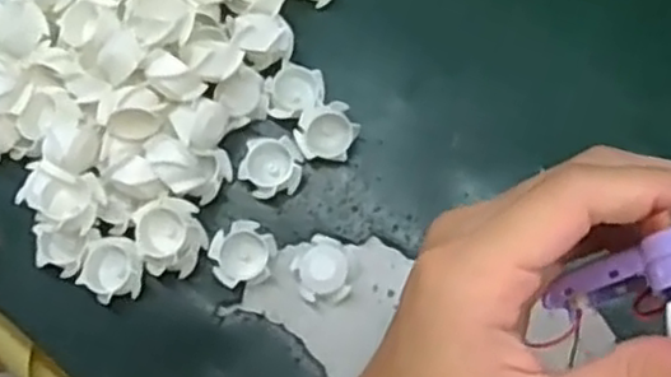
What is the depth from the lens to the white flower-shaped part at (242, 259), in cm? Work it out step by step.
Opposite edges: (207, 252), (277, 252)
Physical size across the line of sight ~ 3.5 cm
Apparent size = 277 - 207 = 70 px
Focal length ~ 840 px
Distance from the camera = focal length * physical size / apparent size = 840 * 3.5 / 70 = 42.0 cm
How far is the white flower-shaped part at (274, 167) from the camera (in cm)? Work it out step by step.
Opposite edges: (237, 168), (303, 168)
Physical size across the line of sight ~ 3.5 cm
Apparent size = 303 - 237 = 66 px
Distance from the camera = focal length * physical size / apparent size = 840 * 3.5 / 66 = 44.5 cm
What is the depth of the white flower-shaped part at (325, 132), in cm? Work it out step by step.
Opposite edges: (292, 132), (358, 132)
Physical size across the line of sight ~ 3.5 cm
Apparent size = 358 - 292 = 66 px
Distance from the camera = focal length * physical size / apparent size = 840 * 3.5 / 66 = 44.5 cm
